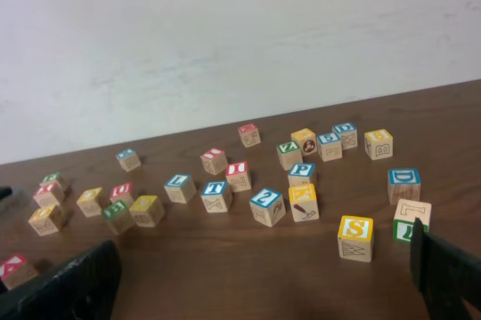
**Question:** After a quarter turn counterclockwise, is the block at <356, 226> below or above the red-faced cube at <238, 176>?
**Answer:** above

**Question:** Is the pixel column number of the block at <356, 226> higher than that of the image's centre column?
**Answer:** yes

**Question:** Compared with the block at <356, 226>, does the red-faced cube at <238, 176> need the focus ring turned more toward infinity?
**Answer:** yes

